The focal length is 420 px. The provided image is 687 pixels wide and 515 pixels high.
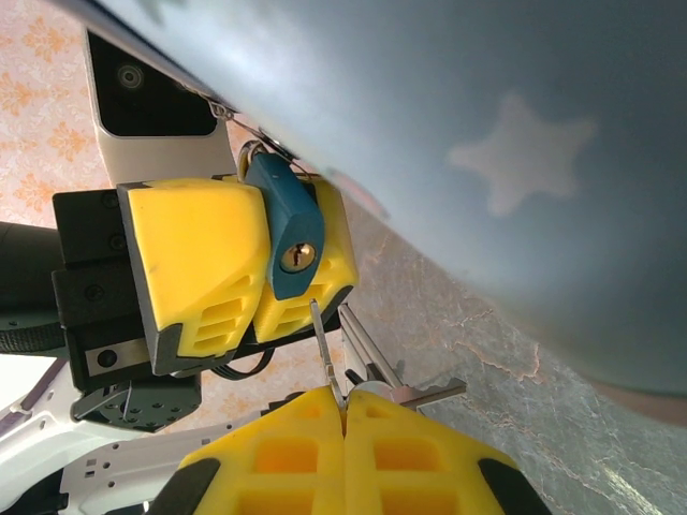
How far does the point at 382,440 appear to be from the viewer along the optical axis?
0.232 feet

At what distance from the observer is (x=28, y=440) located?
30.3cm

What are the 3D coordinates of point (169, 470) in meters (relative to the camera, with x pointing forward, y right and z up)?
(0.404, -0.174, -0.211)

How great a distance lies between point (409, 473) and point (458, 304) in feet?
0.82

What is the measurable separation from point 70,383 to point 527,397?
12.51 inches

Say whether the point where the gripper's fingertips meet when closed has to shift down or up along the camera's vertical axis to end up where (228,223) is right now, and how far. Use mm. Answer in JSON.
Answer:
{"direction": "up", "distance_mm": 42}

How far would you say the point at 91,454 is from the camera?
1.331 ft

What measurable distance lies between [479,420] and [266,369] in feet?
1.82

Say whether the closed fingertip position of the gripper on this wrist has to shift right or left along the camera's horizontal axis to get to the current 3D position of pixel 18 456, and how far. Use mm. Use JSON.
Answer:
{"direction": "left", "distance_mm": 242}

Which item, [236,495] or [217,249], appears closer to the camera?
[236,495]

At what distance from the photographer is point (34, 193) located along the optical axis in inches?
25.22

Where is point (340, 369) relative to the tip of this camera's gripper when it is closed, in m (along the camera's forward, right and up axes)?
(0.712, -0.014, -0.187)

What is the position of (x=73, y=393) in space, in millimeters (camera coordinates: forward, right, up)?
(307, -202, -103)

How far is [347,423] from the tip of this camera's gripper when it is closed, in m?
0.02

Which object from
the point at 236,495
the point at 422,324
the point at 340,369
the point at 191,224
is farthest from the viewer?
the point at 340,369

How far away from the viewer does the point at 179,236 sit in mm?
92

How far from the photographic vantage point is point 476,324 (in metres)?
0.28

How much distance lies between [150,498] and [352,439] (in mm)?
434

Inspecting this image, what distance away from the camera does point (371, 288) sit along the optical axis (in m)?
0.54

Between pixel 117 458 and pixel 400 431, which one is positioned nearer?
pixel 400 431

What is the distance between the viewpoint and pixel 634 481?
16.4cm

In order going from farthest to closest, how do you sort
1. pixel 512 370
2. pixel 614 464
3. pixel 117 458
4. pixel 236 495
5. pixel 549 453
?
1. pixel 117 458
2. pixel 512 370
3. pixel 549 453
4. pixel 614 464
5. pixel 236 495

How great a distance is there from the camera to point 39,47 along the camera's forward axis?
605mm

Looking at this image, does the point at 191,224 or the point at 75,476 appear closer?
the point at 191,224

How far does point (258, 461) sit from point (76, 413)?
29.4 cm

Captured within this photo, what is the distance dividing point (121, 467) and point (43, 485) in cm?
6.1

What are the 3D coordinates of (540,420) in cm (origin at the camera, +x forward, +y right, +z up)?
(22.1, 10.2, -8.8)
